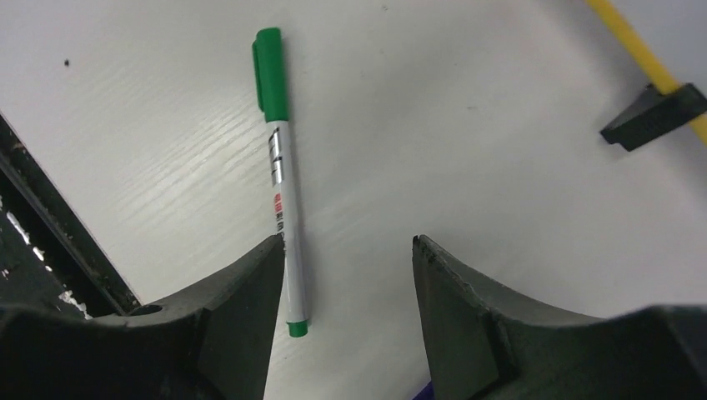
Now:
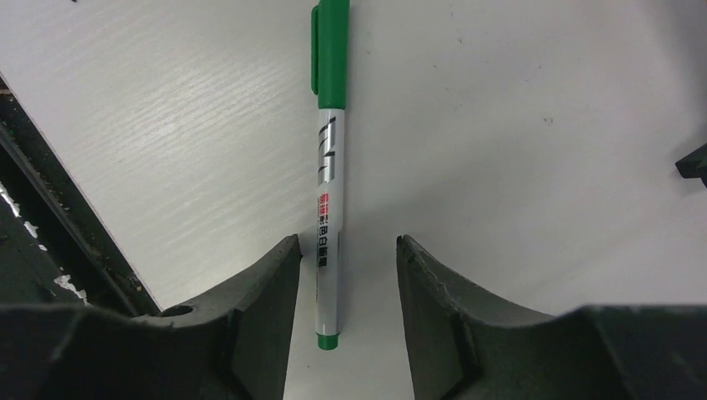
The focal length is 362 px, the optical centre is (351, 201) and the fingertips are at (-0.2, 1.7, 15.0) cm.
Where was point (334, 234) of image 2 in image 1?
[290, 229]
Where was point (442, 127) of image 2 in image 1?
[376, 125]
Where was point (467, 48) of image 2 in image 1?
[388, 57]
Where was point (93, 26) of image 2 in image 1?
[82, 82]
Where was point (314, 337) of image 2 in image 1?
[286, 327]
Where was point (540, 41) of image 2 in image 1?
[452, 42]
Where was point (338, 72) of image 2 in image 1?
[278, 91]
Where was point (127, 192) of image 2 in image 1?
[117, 215]
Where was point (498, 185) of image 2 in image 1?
[437, 170]
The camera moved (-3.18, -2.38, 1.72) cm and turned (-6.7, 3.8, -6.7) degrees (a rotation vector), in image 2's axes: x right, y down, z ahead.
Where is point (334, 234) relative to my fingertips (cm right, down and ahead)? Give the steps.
Same point in image 1: (290, 229)
Lens distortion: small
Without the rotation = (290, 229) rotated by (6.7, -3.8, 6.7) degrees = (265, 178)
Shift in x = 265 − 334 = -69 px
Pixels from centre = 265 − 351 = -86 px
Depth = (focal length × move right − pixels from centre × move ahead) / shift = (362 × (-3.18) − (-86) × 1.72) / (-69) = (-1151.16 − (-147.92)) / (-69) = -1003.24 / (-69) = 14.5 cm
Right of the camera = (x − centre x) × depth / focal length = (334 − 351) × 14.5 / 362 = -0.7 cm
Down from the camera = (y − centre y) × depth / focal length = (234 − 201) × 14.5 / 362 = 1.3 cm
Offset = (right, down, depth) − fingertips = (-0.7, 1.3, 14.5) − (-0.2, 1.7, 15.0) = (-0.5, -0.4, -0.5) cm
If I closed now, would that point be between the fingertips? yes
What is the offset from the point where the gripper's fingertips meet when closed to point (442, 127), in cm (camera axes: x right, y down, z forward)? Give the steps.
Same point in image 1: (376, 125)
Lens distortion: small
Without the rotation = (376, 125) rotated by (6.7, -3.8, 6.7) degrees = (364, 82)
Shift in x = 364 − 442 = -78 px
Pixels from centre = 364 − 351 = 13 px
Depth = (focal length × move right − pixels from centre × move ahead) / shift = (362 × (-3.18) − 13 × 1.72) / (-78) = (-1151.16 − 22.36) / (-78) = -1173.52 / (-78) = 15.0 cm
Right of the camera = (x − centre x) × depth / focal length = (442 − 351) × 15.0 / 362 = 3.8 cm
Down from the camera = (y − centre y) × depth / focal length = (127 − 201) × 15.0 / 362 = -3.1 cm
Offset = (right, down, depth) − fingertips = (3.8, -3.1, 15.0) − (-0.2, 1.7, 15.0) = (4.0, -4.8, 0.0) cm
If I closed now, would that point be between the fingertips? no
